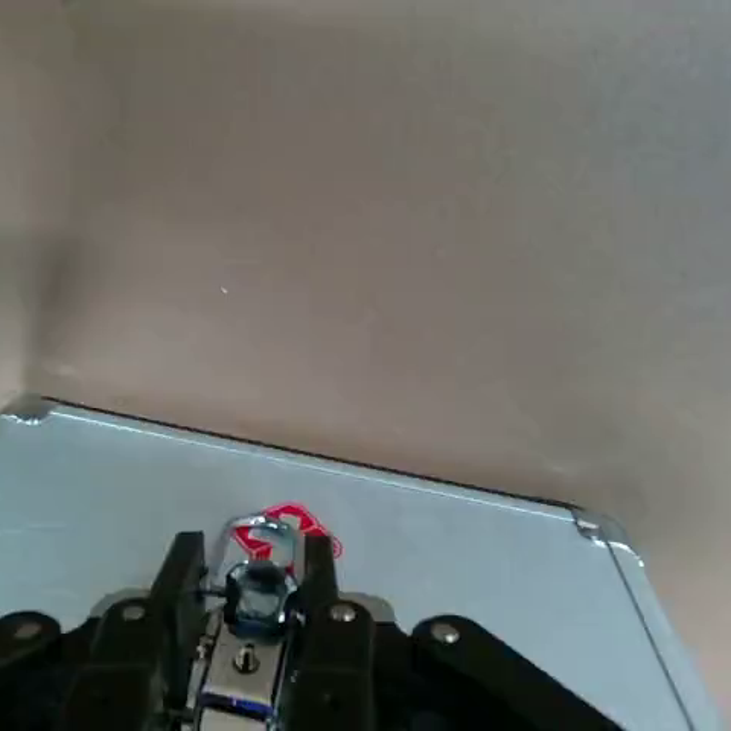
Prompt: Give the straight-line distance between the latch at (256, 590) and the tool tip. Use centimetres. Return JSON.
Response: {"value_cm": 2.3}

